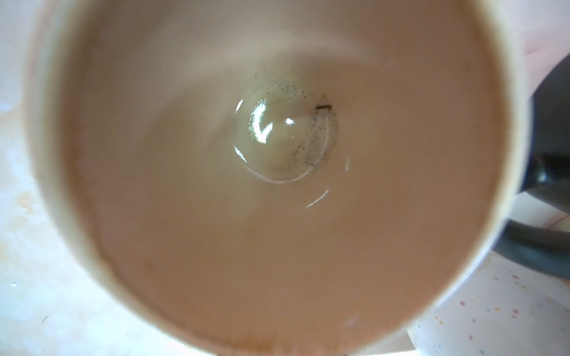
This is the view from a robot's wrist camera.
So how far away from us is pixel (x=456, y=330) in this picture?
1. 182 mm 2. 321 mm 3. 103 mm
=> 3. 103 mm
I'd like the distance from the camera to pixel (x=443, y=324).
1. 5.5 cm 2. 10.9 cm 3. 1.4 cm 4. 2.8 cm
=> 2. 10.9 cm
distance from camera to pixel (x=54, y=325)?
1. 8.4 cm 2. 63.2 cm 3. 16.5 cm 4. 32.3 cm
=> 3. 16.5 cm
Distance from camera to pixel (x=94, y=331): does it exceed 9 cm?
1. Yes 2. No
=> 1. Yes
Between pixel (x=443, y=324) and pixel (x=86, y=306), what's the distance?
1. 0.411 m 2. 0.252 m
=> 2. 0.252 m
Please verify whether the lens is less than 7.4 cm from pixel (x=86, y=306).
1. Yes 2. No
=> 2. No
